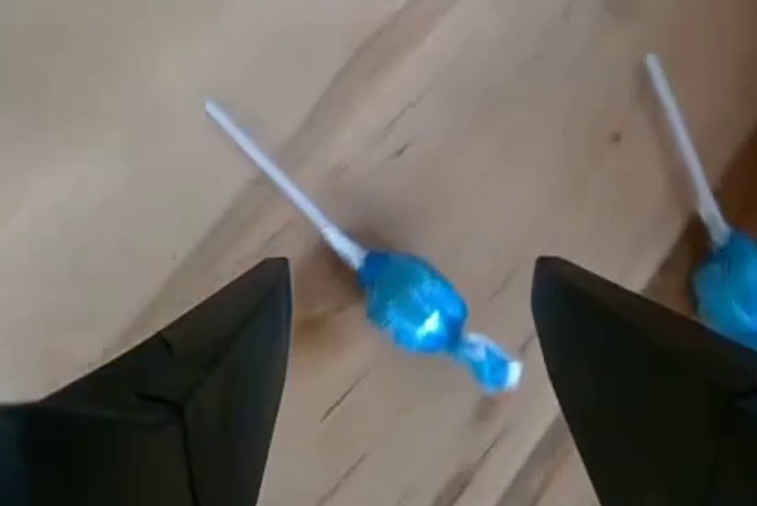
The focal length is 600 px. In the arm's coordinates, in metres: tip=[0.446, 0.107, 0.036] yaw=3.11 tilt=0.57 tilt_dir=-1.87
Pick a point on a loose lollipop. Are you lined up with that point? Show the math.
Loose lollipop: pixel (408, 299)
Where the gripper would land: (393, 283)
Gap right in the picture: about 0.003 m
Gap up in the picture: about -0.004 m
Picture right, in the arm's axes = (cos(yaw), sin(yaw)) = (cos(3.11), sin(3.11)) = (-1.000, 0.032)
Picture up, in the arm's axes = (-sin(yaw), cos(yaw)) = (-0.032, -1.000)
Move = gap right * picture right + gap up * picture up = 0.003 * (-1.000, 0.032) + (-0.004) * (-0.032, -1.000) = (-0.003, 0.004) m
Goal = tip + move = (0.446, 0.107) + (-0.003, 0.004) = (0.443, 0.111) m
Length of the move = sqrt((-0.003)^2 + 0.004^2) = 0.005 m
Lined up (within 0.02 m)? 0.005 < 0.02, so yes
